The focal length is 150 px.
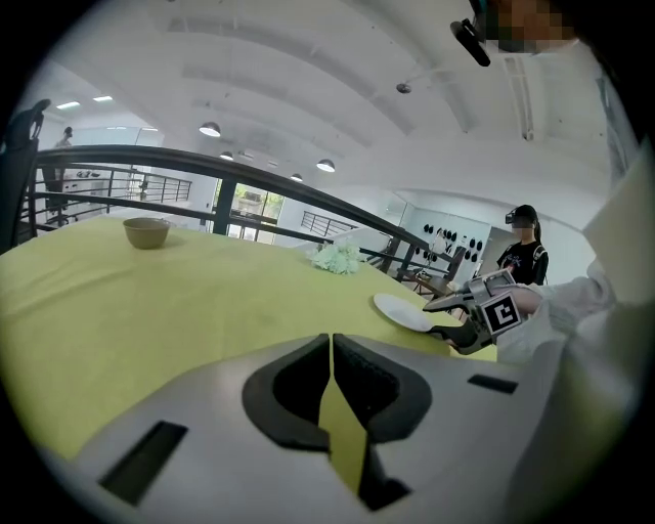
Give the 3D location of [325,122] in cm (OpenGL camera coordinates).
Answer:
(-4.0, 358.3, -319.3)

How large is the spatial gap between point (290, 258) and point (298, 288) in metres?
0.176

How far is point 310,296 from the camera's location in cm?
28.9

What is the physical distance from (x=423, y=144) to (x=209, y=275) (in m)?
4.237

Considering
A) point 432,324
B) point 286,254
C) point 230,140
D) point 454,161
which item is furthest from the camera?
point 230,140

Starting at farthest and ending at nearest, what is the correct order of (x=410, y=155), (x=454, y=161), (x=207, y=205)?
1. (x=207, y=205)
2. (x=410, y=155)
3. (x=454, y=161)

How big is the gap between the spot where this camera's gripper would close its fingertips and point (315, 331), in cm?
10.5

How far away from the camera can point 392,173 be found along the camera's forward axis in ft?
11.052

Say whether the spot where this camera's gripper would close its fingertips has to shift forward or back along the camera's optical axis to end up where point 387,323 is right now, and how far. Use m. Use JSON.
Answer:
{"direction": "forward", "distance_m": 0.163}

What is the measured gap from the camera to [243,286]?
0.243 meters

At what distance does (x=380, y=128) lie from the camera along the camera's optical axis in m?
2.949

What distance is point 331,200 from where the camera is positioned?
720 mm

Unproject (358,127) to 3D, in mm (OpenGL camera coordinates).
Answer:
(784, 3357, -3125)

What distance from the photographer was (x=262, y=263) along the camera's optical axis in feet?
1.174

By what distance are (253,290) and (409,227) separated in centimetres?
551.5

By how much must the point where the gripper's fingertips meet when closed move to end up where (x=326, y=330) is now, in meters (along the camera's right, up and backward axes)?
(-0.009, -0.047, -0.101)

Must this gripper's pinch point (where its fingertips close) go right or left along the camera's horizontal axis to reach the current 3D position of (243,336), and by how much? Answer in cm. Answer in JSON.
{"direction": "left", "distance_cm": 10.3}

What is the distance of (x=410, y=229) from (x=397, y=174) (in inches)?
84.11

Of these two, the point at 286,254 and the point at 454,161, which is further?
the point at 454,161

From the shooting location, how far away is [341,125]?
3.200 metres

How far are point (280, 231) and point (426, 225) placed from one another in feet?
16.574

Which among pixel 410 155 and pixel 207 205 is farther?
pixel 207 205

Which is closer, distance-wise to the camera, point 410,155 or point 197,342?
point 197,342

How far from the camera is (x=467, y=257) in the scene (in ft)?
10.982

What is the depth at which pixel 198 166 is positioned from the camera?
1.376 ft

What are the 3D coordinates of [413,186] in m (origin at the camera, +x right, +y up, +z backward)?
(1.885, 1.615, -2.921)

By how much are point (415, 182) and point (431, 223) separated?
6.425 ft
